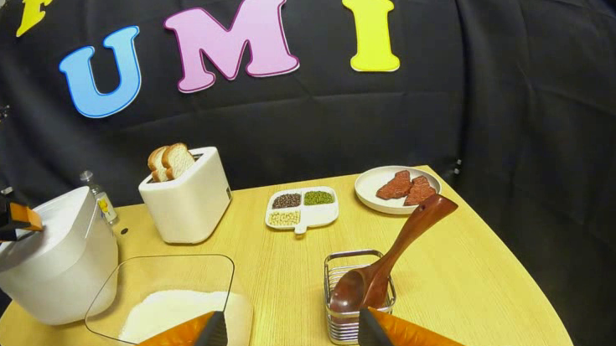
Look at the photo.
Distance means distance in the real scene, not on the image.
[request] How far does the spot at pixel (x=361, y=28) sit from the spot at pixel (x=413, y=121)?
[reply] 38.1 cm
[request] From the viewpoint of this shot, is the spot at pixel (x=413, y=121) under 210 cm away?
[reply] Yes
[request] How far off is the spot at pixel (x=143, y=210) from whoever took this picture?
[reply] 68.5 cm
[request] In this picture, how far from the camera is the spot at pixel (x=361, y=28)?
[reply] 69.5 cm
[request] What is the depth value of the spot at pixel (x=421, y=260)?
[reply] 39.3 cm
